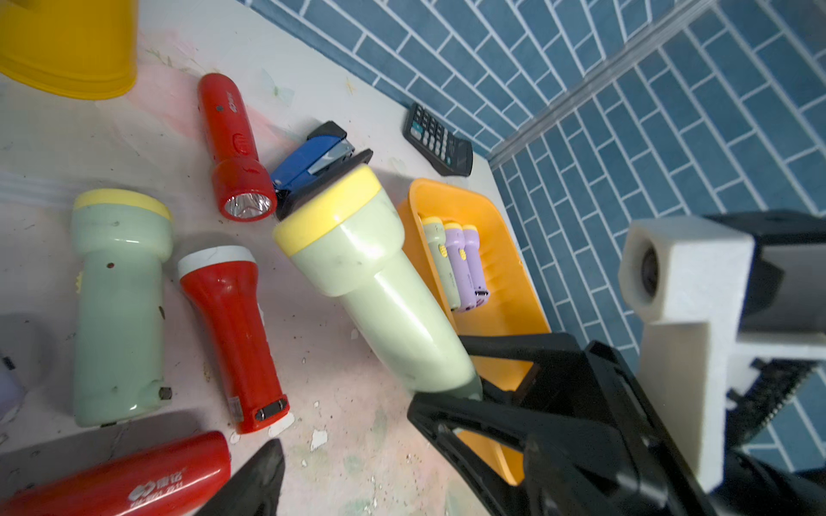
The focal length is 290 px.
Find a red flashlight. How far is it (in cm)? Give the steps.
Location: (233, 339)
Opposite edges: (212, 248), (255, 431)
Span in pixels = √((255 - 212)² + (431 - 248)²) = 188 px
True span ≈ 11.4 cm
Distance from the camera = focal length × true span / span in pixels = 290 × 11.4 / 188 = 17.6 cm
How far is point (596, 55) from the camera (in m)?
0.596
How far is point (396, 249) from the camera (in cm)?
12.1
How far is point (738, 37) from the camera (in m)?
0.500
